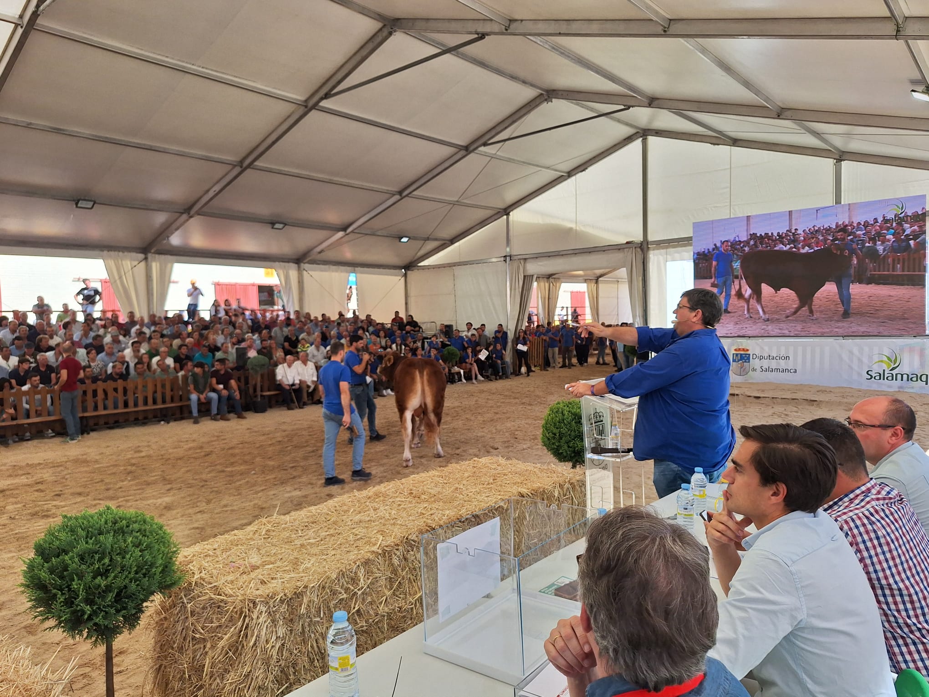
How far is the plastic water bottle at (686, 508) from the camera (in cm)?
268.6
